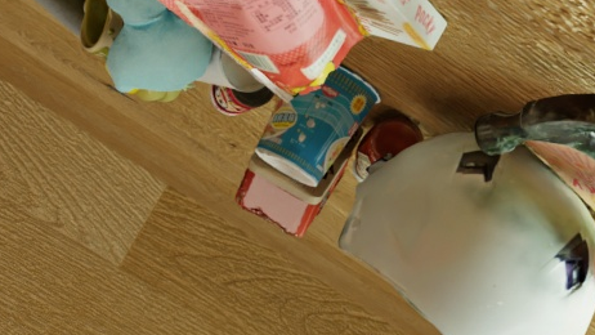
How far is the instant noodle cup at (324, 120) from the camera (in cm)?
117.4
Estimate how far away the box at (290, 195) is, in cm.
127.8
